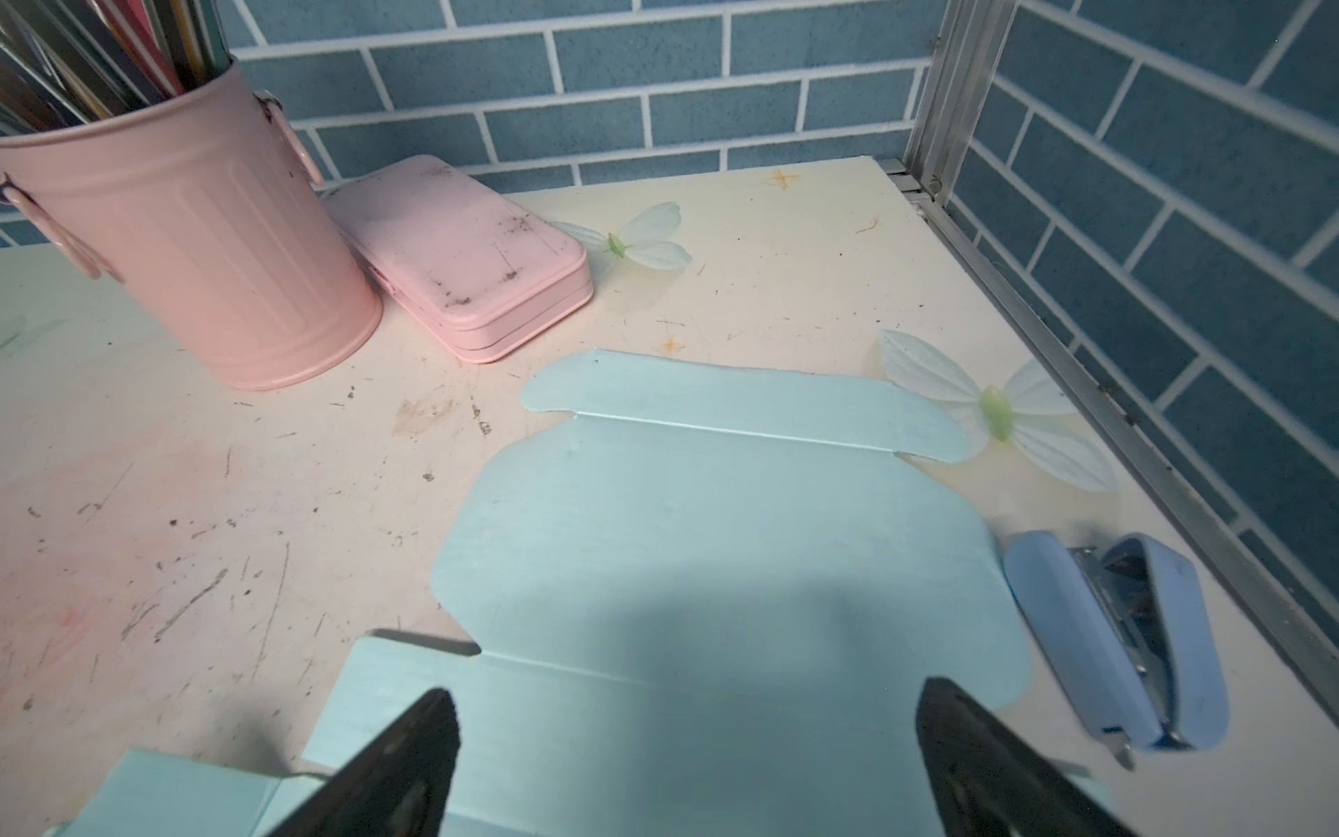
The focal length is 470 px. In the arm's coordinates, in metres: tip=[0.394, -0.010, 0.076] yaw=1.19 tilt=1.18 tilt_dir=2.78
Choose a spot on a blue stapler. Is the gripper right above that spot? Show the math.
Blue stapler: at (1113, 612)
Spot straight below the gripper: (688, 764)
Error right in the picture: about 0.131 m
Error up in the picture: about 0.032 m
Picture right, in the arm's axes = (cos(yaw), sin(yaw)) = (cos(1.19), sin(1.19)) = (0.372, 0.928)
Picture up, in the arm's axes = (-sin(yaw), cos(yaw)) = (-0.928, 0.372)
Move = error right * picture right + error up * picture up = 0.131 * (0.372, 0.928) + 0.032 * (-0.928, 0.372) = (0.019, 0.133) m
Goal = tip + move = (0.394, -0.010) + (0.019, 0.133) = (0.413, 0.123) m
Length of the move = sqrt(0.019^2 + 0.133^2) = 0.134 m
Lined up (within 0.02 m)? 0.134 >= 0.02, so no
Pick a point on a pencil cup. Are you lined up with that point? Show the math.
Pencil cup: at (169, 193)
Spot straight below the gripper: (688, 764)
Error right in the picture: about -0.195 m
Error up in the picture: about 0.167 m
Picture right, in the arm's axes = (cos(yaw), sin(yaw)) = (cos(1.19), sin(1.19)) = (0.372, 0.928)
Picture up, in the arm's axes = (-sin(yaw), cos(yaw)) = (-0.928, 0.372)
Move = error right * picture right + error up * picture up = -0.195 * (0.372, 0.928) + 0.167 * (-0.928, 0.372) = (-0.228, -0.119) m
Goal = tip + move = (0.394, -0.010) + (-0.228, -0.119) = (0.166, -0.129) m
Length of the move = sqrt((-0.228)^2 + (-0.119)^2) = 0.257 m
Lined up (within 0.02 m)? 0.257 >= 0.02, so no
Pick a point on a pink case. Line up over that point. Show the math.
Pink case: at (485, 271)
Spot straight below the gripper: (688, 764)
Error right in the picture: about -0.103 m
Error up in the picture: about 0.206 m
Picture right, in the arm's axes = (cos(yaw), sin(yaw)) = (cos(1.19), sin(1.19)) = (0.372, 0.928)
Picture up, in the arm's axes = (-sin(yaw), cos(yaw)) = (-0.928, 0.372)
Move = error right * picture right + error up * picture up = -0.103 * (0.372, 0.928) + 0.206 * (-0.928, 0.372) = (-0.229, -0.019) m
Goal = tip + move = (0.394, -0.010) + (-0.229, -0.019) = (0.165, -0.029) m
Length of the move = sqrt((-0.229)^2 + (-0.019)^2) = 0.230 m
Lined up already (within 0.02 m)? 0.230 >= 0.02, so no
